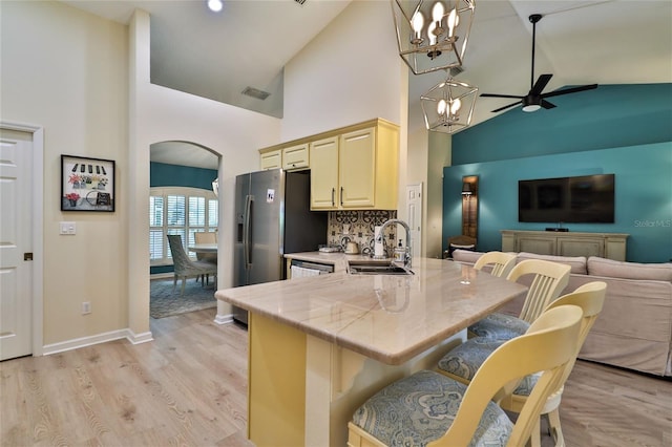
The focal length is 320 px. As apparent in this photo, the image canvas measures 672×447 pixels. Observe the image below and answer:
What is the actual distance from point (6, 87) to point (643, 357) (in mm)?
5905

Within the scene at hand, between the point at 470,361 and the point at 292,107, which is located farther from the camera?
the point at 292,107

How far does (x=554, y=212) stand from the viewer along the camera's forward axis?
21.4 feet

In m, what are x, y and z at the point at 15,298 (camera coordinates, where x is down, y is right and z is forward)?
(0.68, -2.89, 2.84)

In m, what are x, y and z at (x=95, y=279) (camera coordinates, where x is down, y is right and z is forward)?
(0.57, -2.46, 3.22)

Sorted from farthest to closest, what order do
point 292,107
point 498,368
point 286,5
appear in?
point 292,107, point 286,5, point 498,368

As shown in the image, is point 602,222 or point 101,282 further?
point 602,222

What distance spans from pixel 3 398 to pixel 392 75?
13.4ft

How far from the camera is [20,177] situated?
285 cm

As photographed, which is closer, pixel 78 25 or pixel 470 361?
pixel 470 361

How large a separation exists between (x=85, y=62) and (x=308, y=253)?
2.96m

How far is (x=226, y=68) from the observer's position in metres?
4.34

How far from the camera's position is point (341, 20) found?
381cm

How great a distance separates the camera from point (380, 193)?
3.09m

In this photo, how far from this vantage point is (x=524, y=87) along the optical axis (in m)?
6.19

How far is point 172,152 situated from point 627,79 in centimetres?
835

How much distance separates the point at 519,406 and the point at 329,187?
8.45ft

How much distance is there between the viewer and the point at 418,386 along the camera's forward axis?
1103 millimetres

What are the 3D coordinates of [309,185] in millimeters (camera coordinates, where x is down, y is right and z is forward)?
(-448, -313, 3686)

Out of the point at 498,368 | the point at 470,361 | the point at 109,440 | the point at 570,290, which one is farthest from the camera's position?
the point at 570,290

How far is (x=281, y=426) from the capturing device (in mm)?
1273

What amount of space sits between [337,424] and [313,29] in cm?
433

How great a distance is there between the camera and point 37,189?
2889mm
